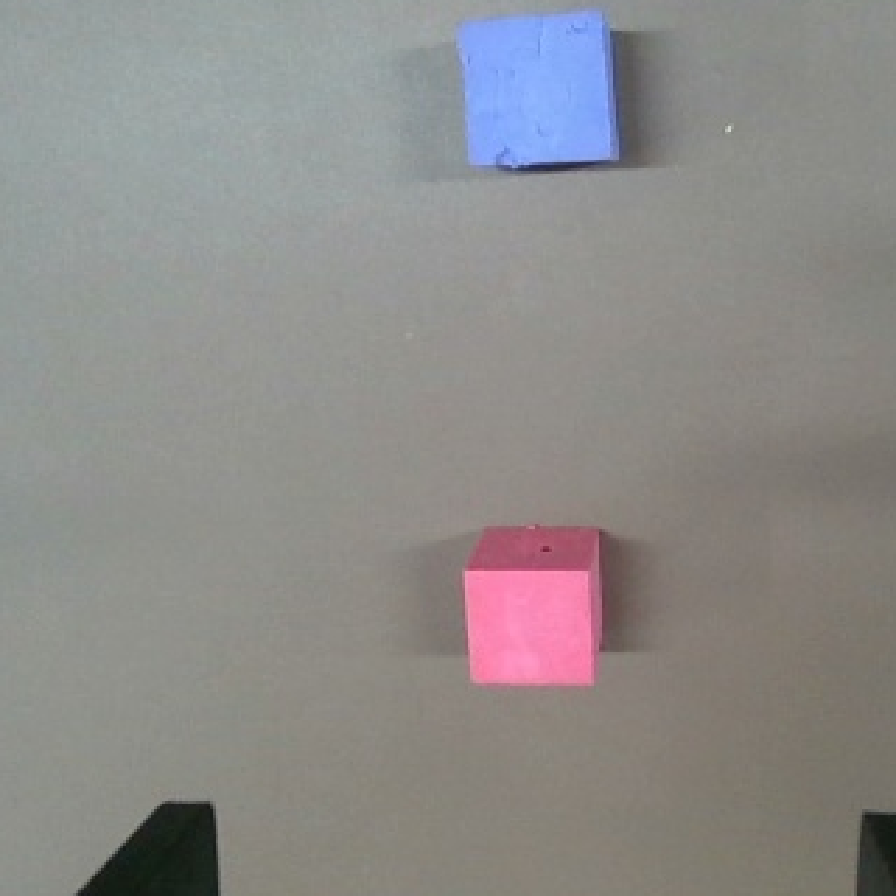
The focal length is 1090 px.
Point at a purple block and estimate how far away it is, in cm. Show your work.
Pixel: (539, 102)
Endpoints: (533, 18), (544, 163)
Size in pixels = √((544 − 533)² + (163 − 18)²) = 145 px
Real size ≈ 5.8 cm
Depth = focal length × real size / size in pixels = 1090 × 5.8 / 145 = 43.6 cm
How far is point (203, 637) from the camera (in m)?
0.591
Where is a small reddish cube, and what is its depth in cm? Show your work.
Pixel: (533, 575)
Endpoints: (533, 527), (533, 684)
Size in pixels = 684 − 527 = 157 px
Real size ≈ 7.8 cm
Depth = focal length × real size / size in pixels = 1090 × 7.8 / 157 = 54.2 cm
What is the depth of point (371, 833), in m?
0.619
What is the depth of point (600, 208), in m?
0.516
